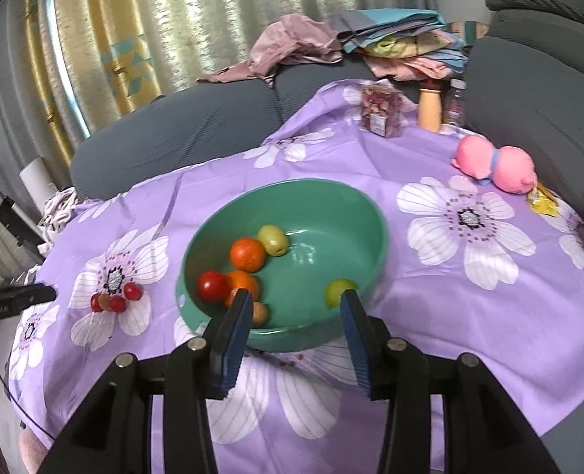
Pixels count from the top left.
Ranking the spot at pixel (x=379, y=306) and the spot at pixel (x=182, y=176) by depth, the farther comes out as the spot at pixel (x=182, y=176).
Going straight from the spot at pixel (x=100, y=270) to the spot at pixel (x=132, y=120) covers 0.517 m.
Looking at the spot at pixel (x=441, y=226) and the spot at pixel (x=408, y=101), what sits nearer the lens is the spot at pixel (x=441, y=226).
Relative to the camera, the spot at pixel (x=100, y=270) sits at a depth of 0.343 m.
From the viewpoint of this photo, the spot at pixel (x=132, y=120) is 0.606 m away.
